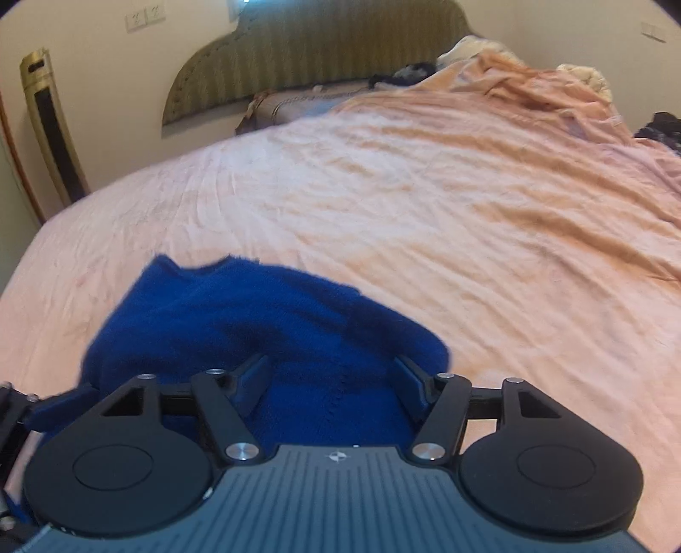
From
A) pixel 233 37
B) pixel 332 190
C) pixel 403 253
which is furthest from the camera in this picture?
pixel 233 37

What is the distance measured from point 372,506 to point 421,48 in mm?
1839

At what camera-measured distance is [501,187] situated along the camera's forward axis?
0.300 meters

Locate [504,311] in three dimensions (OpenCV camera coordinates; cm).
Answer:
(11.0, 1.8, 18.4)

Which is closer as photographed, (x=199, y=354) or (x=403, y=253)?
(x=199, y=354)

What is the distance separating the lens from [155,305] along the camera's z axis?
0.506 feet

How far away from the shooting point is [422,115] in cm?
51.7

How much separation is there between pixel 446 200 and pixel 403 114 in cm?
34.3

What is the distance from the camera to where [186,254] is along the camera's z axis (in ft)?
0.877

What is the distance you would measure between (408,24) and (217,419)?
5.886 ft

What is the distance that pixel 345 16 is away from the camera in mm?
1058

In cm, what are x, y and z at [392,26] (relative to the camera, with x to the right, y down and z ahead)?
(28.5, -126.8, 116.0)

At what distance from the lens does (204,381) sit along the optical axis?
82 mm

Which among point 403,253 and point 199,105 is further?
point 199,105

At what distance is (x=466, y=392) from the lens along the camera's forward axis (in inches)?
3.15

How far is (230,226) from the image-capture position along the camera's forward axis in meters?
0.296

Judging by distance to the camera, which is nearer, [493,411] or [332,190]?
[493,411]

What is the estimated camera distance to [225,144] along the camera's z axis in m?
0.515

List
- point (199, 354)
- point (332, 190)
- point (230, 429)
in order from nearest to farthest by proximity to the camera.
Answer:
point (230, 429) < point (199, 354) < point (332, 190)

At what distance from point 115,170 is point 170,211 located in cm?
111.4

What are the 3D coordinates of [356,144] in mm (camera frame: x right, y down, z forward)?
(31, -202, 428)

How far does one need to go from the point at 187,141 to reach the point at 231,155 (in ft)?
3.041

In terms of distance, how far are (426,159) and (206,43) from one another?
1.193 meters
